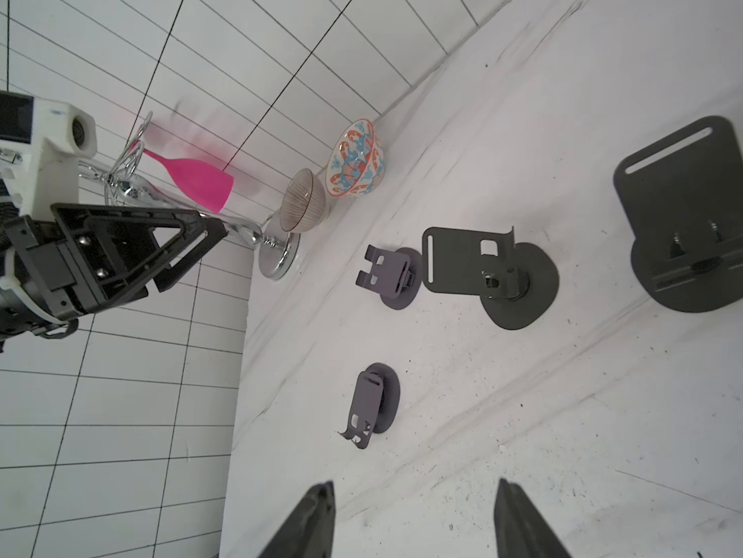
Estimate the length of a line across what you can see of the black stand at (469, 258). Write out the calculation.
Actual span: about 13.9 cm
Opposite edges: (423, 234), (551, 302)
Span in pixels = sqrt((551 - 423)^2 + (302 - 234)^2) = 145 px
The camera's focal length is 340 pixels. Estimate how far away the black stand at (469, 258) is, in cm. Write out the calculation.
Depth = focal length * actual span / span in pixels = 340 * 13.9 / 145 = 32.6 cm
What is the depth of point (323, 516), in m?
0.084
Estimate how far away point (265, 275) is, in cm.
75.2
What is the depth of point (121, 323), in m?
0.705
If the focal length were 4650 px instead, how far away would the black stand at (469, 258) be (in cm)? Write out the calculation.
Depth = focal length * actual span / span in pixels = 4650 * 13.9 / 145 = 445.8 cm
